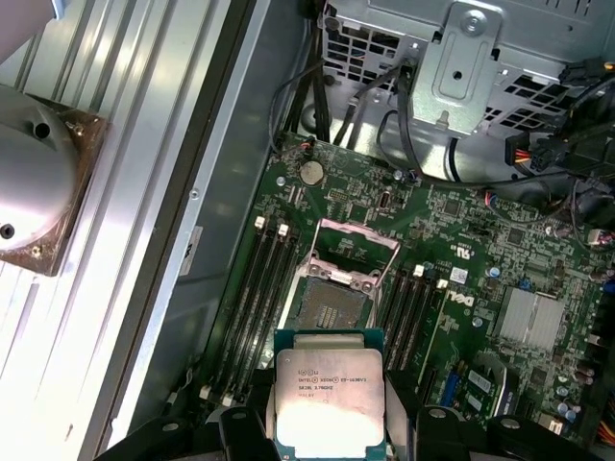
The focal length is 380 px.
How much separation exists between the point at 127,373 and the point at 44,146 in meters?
0.241

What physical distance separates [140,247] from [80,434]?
0.184 metres

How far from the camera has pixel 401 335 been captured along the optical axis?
1.044 feet

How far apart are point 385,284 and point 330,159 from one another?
117mm

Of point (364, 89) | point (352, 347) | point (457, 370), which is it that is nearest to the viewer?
point (352, 347)

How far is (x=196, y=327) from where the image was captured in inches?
11.60

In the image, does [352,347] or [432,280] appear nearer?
[352,347]

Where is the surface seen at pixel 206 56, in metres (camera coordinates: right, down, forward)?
(-0.094, -0.166, 0.351)

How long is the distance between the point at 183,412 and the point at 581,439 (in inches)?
12.84

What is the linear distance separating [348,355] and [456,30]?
0.734 ft

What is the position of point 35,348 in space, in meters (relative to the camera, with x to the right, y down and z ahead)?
(-0.257, 0.107, 0.354)

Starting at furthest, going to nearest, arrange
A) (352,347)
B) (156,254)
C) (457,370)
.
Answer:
(457,370) > (156,254) > (352,347)

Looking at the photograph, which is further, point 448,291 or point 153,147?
point 153,147

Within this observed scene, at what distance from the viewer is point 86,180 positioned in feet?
1.140

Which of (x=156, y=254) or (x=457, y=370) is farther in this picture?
(x=457, y=370)

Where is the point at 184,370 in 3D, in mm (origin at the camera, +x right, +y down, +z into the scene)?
(-100, 110, 308)

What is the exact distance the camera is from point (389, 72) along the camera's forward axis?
0.300 m

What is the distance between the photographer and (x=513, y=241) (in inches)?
12.59

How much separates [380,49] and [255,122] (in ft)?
0.358

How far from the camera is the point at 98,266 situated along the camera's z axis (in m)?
0.353

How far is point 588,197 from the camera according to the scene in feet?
1.049

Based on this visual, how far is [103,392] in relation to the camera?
176 mm

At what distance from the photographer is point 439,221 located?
12.75 inches
